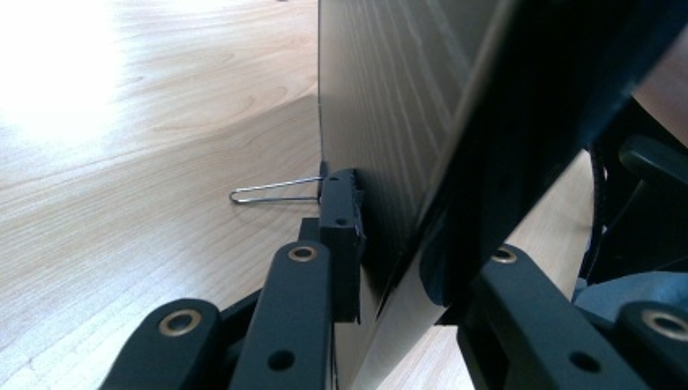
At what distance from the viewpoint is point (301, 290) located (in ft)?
0.21

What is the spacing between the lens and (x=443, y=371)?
0.25 meters

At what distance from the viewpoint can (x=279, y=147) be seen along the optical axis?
316mm

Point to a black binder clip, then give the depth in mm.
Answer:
(341, 231), 82 mm

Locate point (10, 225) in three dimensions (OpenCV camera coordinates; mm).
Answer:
(-193, 17, 202)

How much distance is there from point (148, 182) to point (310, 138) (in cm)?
14.6

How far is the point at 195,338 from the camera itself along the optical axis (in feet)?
0.18

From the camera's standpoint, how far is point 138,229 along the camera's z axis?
0.23 metres

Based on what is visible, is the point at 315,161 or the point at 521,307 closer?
the point at 521,307

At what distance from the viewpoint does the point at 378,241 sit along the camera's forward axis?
0.08m

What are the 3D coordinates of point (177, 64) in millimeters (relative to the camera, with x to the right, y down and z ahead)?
(-157, -123, 330)

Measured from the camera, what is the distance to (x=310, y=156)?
0.32m

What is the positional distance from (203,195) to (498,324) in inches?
9.36

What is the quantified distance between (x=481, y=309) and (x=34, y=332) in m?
0.22

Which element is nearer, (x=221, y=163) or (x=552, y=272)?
(x=221, y=163)

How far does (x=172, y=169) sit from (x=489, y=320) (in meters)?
0.25

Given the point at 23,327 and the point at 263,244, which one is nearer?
the point at 23,327

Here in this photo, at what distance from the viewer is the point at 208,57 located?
1.152ft
